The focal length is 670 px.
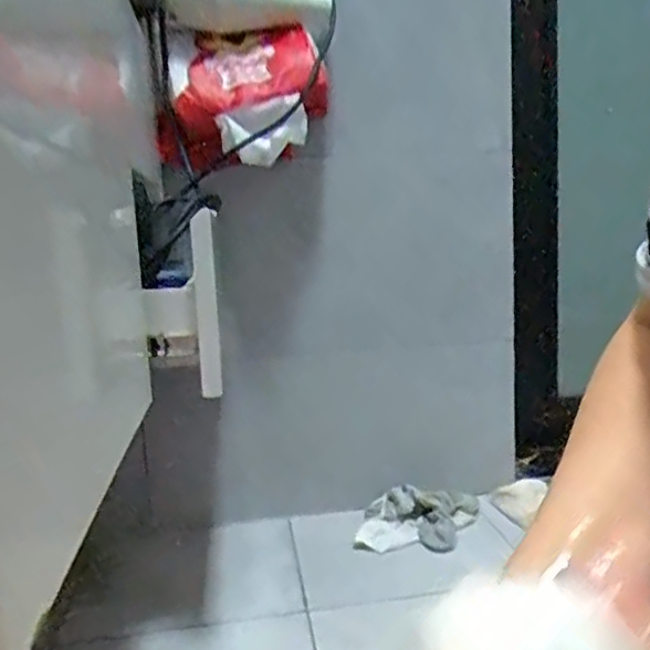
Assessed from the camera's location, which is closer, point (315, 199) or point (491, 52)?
point (315, 199)

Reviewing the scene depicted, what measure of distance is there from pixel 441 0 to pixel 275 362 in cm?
62.9

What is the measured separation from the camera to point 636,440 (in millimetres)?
328

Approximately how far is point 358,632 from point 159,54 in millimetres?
727

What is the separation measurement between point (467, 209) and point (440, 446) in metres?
0.439

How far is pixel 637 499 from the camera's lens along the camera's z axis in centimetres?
31.0

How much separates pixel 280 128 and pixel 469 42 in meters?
0.464

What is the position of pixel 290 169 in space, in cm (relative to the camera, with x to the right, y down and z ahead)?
(-4.6, -20.4, 87.6)

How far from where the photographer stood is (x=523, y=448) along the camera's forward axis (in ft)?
3.719

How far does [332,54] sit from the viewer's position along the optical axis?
910mm

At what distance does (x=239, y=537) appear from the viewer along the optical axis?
948 mm

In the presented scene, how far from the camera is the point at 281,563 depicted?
910 millimetres

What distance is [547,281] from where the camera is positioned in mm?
1136

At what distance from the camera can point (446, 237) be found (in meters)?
1.186

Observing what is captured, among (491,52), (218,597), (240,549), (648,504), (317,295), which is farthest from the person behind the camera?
(491,52)

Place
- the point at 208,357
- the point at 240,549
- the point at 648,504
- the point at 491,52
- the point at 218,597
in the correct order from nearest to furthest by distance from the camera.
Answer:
the point at 648,504, the point at 208,357, the point at 218,597, the point at 240,549, the point at 491,52

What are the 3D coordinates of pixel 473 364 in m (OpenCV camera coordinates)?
(0.279, 0.074, 1.251)

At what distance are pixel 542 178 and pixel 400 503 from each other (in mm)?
560

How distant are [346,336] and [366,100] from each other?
0.374 meters

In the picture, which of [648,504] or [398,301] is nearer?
[648,504]

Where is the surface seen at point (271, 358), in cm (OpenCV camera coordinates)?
(-8.2, 5.1, 101.5)

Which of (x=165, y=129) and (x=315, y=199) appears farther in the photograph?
(x=315, y=199)

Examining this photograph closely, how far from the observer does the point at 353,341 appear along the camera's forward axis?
111.9cm
